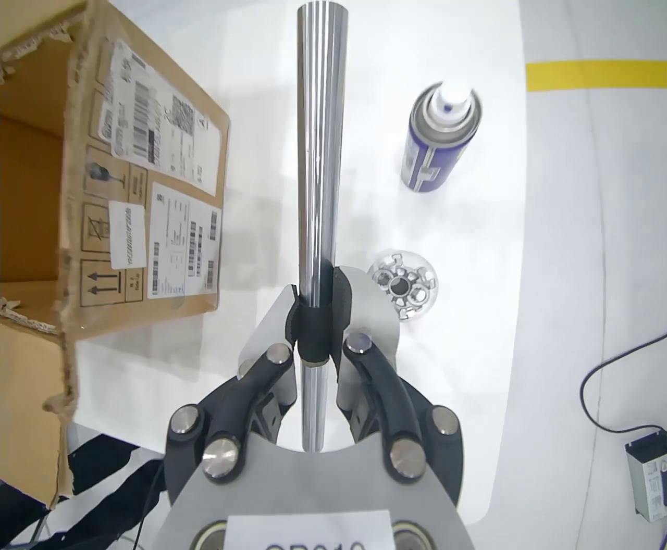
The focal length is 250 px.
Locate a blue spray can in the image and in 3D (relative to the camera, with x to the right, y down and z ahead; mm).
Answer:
(439, 141), at (73, -88, 155)

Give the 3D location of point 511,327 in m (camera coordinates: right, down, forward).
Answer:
(0.180, 0.047, 0.236)

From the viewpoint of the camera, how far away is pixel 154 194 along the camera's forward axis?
203 millimetres

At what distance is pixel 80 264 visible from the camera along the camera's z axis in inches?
5.97

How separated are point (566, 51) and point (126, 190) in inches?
48.03

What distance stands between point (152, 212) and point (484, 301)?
0.31 metres

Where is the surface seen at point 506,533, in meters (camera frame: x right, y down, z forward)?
(0.595, 0.823, 0.754)

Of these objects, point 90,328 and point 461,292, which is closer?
point 90,328

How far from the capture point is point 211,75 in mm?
301

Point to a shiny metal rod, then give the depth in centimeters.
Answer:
(318, 155), 9.4 centimeters

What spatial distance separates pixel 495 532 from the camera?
2.502 ft

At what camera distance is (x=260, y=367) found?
0.08 meters

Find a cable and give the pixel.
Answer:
[581,389]

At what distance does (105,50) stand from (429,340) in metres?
0.34

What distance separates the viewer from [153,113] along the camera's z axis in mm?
189

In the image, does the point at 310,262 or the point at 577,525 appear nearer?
the point at 310,262

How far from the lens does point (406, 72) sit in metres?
0.25

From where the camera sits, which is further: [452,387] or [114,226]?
[452,387]

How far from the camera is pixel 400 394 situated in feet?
0.23

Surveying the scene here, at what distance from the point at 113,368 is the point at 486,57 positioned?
1.964ft
